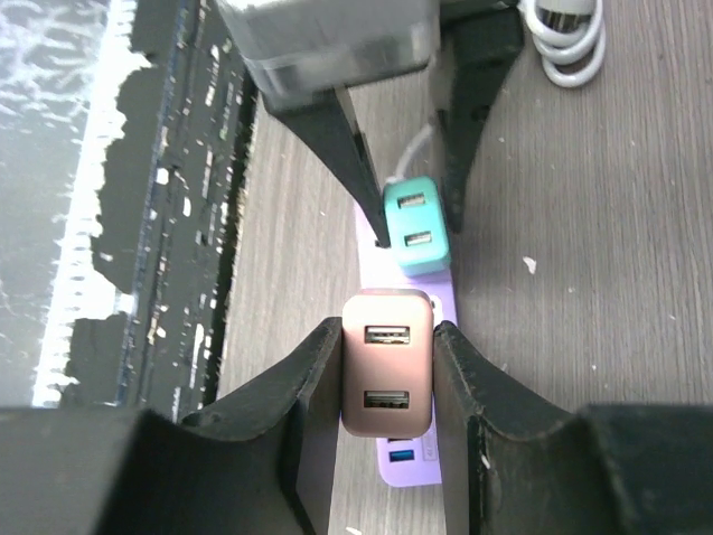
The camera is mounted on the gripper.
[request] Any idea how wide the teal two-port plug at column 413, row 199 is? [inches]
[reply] 1.0
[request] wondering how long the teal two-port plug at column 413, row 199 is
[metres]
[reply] 0.044
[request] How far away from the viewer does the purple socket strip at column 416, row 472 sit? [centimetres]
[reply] 24.5
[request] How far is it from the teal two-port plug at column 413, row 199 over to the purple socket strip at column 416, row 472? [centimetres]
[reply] 13.7
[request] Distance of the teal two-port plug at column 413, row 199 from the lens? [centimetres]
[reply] 22.5
